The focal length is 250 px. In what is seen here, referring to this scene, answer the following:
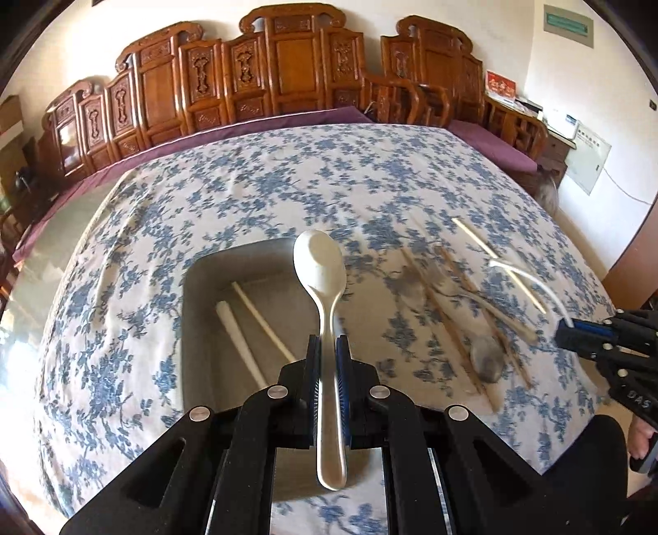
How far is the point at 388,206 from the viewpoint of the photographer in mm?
355

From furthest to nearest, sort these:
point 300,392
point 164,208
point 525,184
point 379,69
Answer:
point 379,69 > point 525,184 > point 164,208 > point 300,392

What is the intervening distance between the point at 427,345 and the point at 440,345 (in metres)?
0.013

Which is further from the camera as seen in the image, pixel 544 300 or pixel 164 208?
pixel 164 208

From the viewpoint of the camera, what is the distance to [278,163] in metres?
0.443

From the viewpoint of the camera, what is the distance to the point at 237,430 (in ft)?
0.198

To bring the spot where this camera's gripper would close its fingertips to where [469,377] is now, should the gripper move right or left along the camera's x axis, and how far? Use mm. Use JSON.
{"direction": "right", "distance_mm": 133}

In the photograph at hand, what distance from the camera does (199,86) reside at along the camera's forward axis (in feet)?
2.759

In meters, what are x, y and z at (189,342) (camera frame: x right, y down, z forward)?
(-0.111, 0.050, 0.176)

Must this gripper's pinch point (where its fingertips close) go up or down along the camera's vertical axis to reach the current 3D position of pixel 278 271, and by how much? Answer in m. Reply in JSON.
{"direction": "up", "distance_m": 0.044}

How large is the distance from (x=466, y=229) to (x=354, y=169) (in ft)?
0.736

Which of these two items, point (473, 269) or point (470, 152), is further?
point (470, 152)

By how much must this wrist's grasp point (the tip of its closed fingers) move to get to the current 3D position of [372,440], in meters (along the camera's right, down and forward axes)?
(0.014, 0.014, -0.065)

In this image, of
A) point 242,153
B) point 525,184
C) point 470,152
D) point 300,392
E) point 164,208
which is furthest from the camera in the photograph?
point 525,184

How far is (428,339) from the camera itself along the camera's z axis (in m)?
0.227

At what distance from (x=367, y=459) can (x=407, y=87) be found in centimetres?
96.6

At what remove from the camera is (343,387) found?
0.085m

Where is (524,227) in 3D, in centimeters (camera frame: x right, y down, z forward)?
(34.9, -9.4, 34.6)

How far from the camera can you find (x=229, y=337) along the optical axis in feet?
0.737

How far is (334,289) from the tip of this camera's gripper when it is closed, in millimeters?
31

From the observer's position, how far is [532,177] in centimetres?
87.5

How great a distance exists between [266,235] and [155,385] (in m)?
0.222

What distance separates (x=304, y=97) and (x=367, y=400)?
1325 mm

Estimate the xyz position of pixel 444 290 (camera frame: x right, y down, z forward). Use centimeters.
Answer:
(13.0, 1.1, 26.2)

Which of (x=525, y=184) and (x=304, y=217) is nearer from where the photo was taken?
(x=304, y=217)

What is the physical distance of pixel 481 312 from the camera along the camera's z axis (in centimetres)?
24.4

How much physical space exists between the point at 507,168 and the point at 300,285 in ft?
3.599
